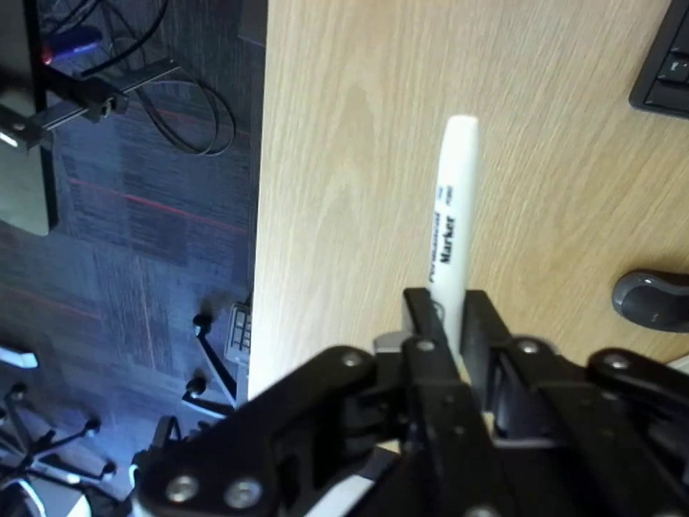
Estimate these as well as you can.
**Along the viewing direction, how far away is the spot at pixel (x=113, y=406)? I need it in metres.**
2.49

**Would you say the spot at pixel (x=138, y=229) lies more than 0.78 meters from where the camera is?**
yes

**Distance from camera to the spot at pixel (x=135, y=439): does it exceed 5 meters?**
no

**Work out how far the spot at pixel (x=294, y=104) is from the camera's viewpoint. I need it in metres.**
0.50

**Who's closer to the camera, the spot at pixel (x=106, y=483) or the spot at pixel (x=0, y=382)?**
spot at pixel (x=0, y=382)

